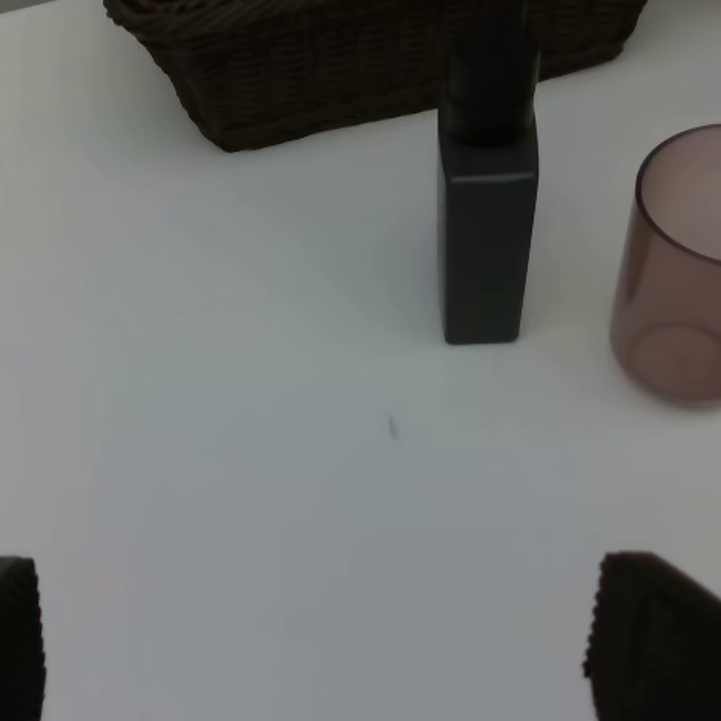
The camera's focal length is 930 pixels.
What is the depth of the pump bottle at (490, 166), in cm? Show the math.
Real size ~ 3.4 cm
Endpoints: (441, 165), (537, 167)
Size in the image = sqrt((537 - 441)**2 + (167 - 165)**2) = 96 px
Depth = focal length * real size / size in the image = 930 * 3.4 / 96 = 32.9 cm
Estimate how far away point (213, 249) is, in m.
0.477
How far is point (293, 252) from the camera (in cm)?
47.0
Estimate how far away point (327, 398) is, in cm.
41.8
